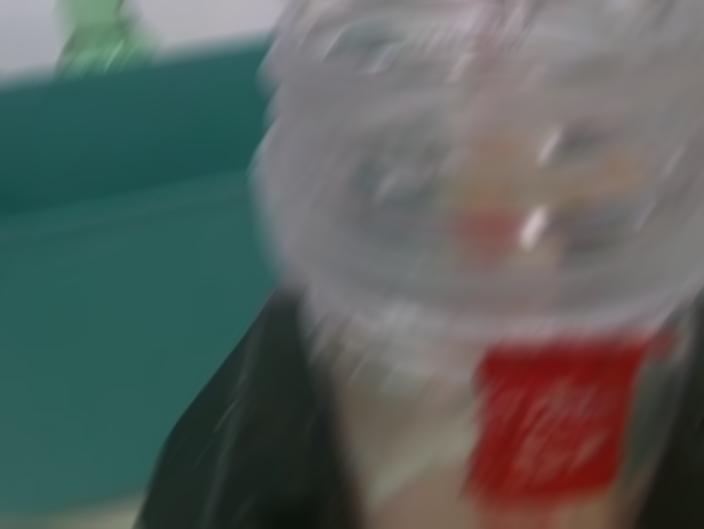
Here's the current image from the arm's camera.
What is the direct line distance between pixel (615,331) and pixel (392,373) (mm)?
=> 18 mm.
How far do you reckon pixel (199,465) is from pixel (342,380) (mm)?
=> 13 mm.
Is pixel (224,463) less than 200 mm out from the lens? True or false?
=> True.
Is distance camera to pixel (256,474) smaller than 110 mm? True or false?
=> True.
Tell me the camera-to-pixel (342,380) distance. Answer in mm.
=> 65 mm.
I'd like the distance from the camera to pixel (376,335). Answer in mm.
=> 62 mm.
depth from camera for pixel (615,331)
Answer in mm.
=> 60 mm.
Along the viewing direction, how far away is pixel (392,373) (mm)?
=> 62 mm.
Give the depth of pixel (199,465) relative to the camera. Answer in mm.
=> 64 mm.
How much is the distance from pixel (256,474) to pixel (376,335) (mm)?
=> 14 mm.
